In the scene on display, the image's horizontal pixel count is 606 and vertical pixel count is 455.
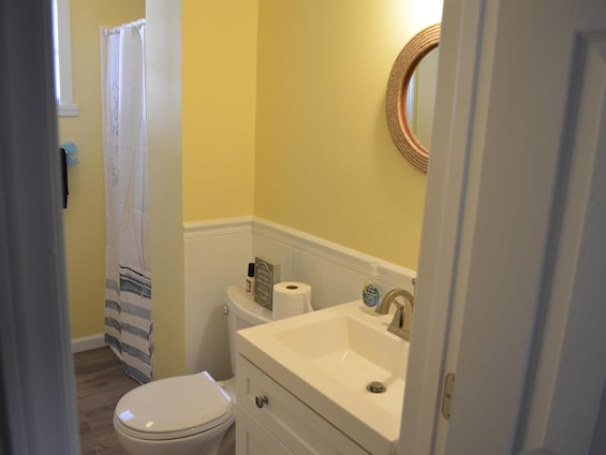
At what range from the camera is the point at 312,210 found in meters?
2.05

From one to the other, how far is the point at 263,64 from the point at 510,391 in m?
1.73

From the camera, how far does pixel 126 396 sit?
6.20 ft

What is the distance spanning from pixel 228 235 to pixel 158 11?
0.97 m

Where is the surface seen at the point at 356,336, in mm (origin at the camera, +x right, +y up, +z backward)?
(170, -347, -1655)

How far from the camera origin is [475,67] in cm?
82

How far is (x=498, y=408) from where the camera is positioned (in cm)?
84

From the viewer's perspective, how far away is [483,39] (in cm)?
80

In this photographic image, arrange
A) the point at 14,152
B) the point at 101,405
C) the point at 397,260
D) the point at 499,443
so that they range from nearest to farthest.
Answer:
1. the point at 14,152
2. the point at 499,443
3. the point at 397,260
4. the point at 101,405

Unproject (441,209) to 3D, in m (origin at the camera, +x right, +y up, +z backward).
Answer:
(0.24, 0.03, -0.90)

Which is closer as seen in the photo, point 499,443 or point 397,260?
point 499,443

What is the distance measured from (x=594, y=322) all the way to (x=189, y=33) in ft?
5.77

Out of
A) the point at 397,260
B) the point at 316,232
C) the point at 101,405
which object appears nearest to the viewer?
the point at 397,260

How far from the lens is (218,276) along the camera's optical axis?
228 cm

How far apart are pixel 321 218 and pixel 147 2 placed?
1167mm

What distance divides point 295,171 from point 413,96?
0.64 m

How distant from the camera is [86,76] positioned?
2.82 m

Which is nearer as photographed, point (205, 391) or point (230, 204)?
point (205, 391)

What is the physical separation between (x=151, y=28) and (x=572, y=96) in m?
1.89

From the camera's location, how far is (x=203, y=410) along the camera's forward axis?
1.82 m

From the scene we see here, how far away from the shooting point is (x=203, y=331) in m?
2.27

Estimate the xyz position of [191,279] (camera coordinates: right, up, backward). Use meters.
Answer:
(-0.48, -0.22, -2.20)
